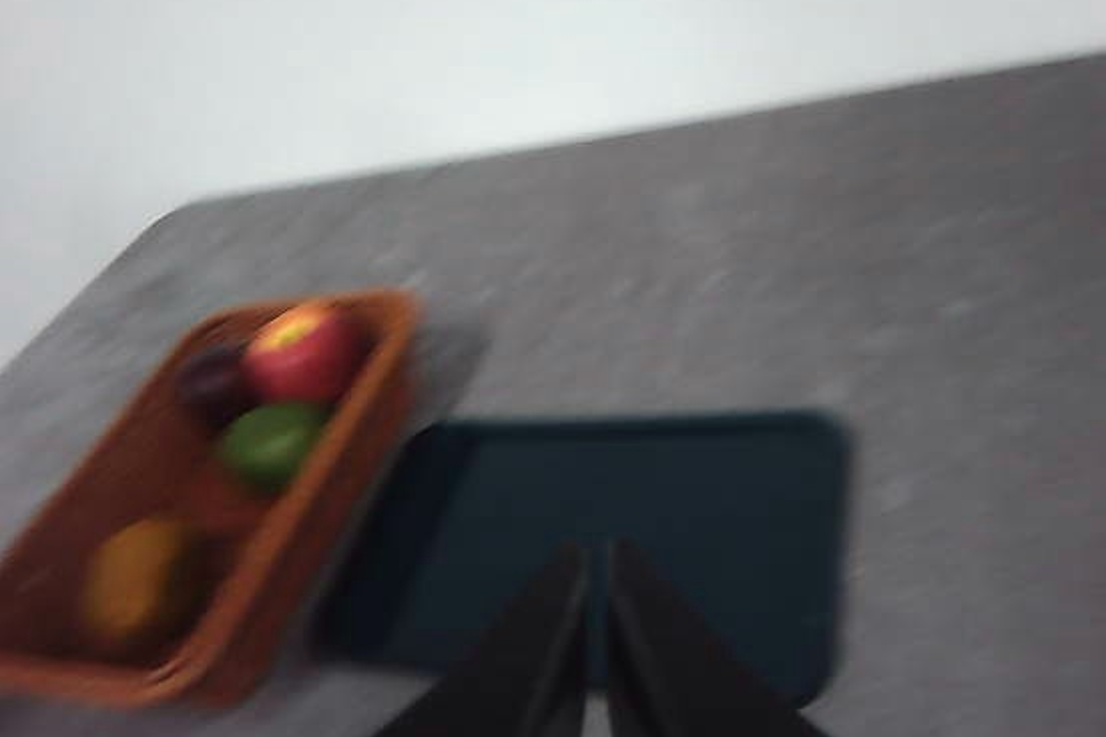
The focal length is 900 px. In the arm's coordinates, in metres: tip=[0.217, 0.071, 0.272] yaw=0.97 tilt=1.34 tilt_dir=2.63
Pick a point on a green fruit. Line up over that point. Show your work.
Green fruit: at (265, 446)
Going straight down, the gripper lands: below the picture
Error right in the picture ~ -0.263 m
Error up in the picture ~ 0.306 m
Picture right, in the arm's axes = (cos(yaw), sin(yaw)) = (cos(0.97), sin(0.97)) = (0.565, 0.825)
Picture up, in the arm's axes = (-sin(yaw), cos(yaw)) = (-0.825, 0.565)
Move = error right * picture right + error up * picture up = -0.263 * (0.565, 0.825) + 0.306 * (-0.825, 0.565) = (-0.401, -0.044) m
Goal = tip + move = (0.217, 0.071) + (-0.401, -0.044) = (-0.184, 0.027) m
Length of the move = sqrt((-0.401)**2 + (-0.044)**2) = 0.403 m
Lined up already (within 0.02 m)? 0.403 >= 0.02, so no
